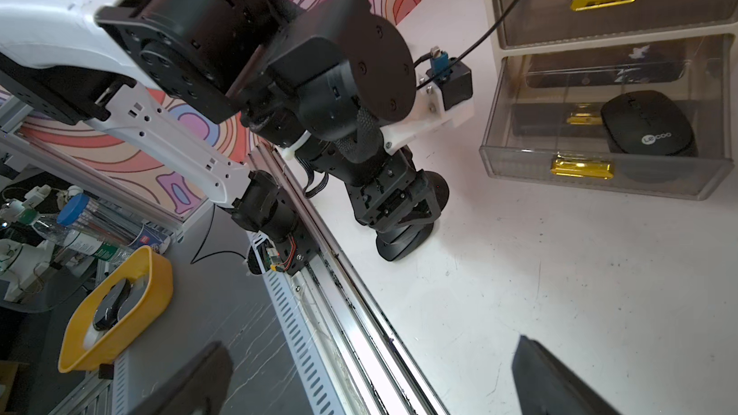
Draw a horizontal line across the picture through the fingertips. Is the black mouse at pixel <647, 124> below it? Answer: No.
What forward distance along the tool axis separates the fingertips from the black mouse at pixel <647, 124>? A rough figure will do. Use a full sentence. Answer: Depth-wise, along the approach, the black mouse at pixel <647, 124> lies in front of the fingers by 9 inches.
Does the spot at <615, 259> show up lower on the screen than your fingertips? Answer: No.
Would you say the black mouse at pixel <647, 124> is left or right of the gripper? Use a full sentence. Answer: Relative to my fingers, the black mouse at pixel <647, 124> is on my right.
